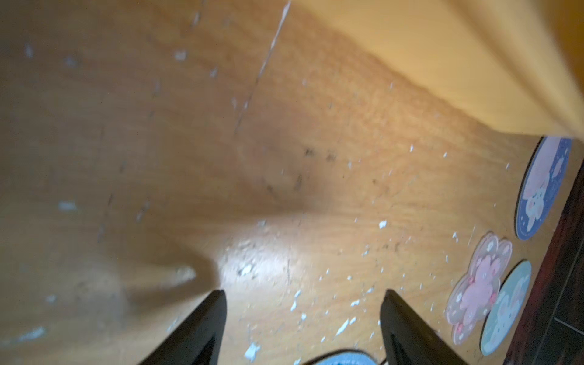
**Question:** Using the camera on my hand, how far up or down is the pink blossom coaster at (473, 297) from where I point? (in m)
**Answer:** Should be 0.170 metres down.

**Question:** Approach-axis distance from fingertips to the pink blossom coaster at (473, 297), please. (in m)
**Answer:** Approx. 0.120 metres.

**Question:** Do we move right or left to line up with the pink blossom coaster at (473, 297)?
**Answer:** Should be right.

